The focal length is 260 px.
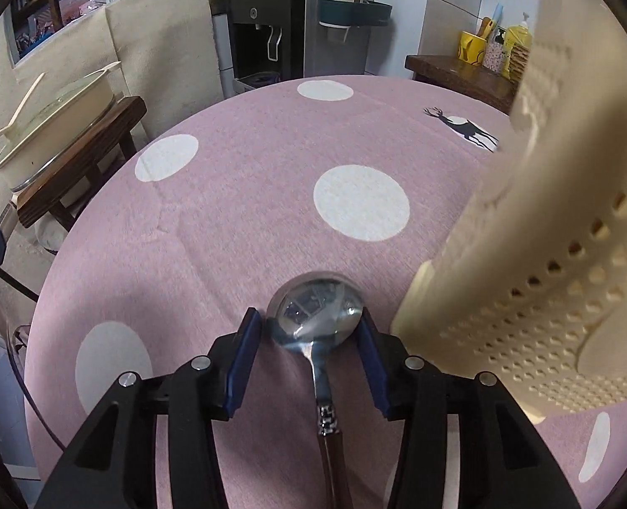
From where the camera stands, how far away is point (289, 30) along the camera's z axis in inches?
15.80

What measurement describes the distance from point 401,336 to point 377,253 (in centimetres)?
5.3

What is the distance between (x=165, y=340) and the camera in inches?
4.61

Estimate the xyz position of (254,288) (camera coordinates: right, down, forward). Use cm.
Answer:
(-3.2, 1.8, 13.6)

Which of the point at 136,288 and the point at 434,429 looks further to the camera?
the point at 136,288

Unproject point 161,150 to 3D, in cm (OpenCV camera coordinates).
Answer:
(-14.8, -10.1, 20.6)

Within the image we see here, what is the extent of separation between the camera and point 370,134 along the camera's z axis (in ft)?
0.71

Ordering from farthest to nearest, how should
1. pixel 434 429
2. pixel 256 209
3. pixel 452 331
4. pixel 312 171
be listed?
pixel 312 171, pixel 256 209, pixel 452 331, pixel 434 429

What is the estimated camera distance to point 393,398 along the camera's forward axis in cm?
6.8

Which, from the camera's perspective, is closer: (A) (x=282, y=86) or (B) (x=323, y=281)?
(B) (x=323, y=281)

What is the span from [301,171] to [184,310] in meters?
0.13

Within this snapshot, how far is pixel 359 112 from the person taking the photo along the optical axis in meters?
0.24

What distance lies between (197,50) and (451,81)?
0.70 m

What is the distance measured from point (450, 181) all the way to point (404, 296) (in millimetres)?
117

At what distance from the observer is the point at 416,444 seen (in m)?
0.05

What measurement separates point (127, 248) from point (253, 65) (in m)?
0.76

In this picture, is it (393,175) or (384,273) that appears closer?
(384,273)

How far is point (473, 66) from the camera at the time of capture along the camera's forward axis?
0.49m

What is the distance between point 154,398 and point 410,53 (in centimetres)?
77.0

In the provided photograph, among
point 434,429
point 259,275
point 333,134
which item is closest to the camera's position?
point 434,429

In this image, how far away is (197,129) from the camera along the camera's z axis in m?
0.22

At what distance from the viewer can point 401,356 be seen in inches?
3.36

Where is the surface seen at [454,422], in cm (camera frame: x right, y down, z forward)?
(7.3, 8.6, 9.7)
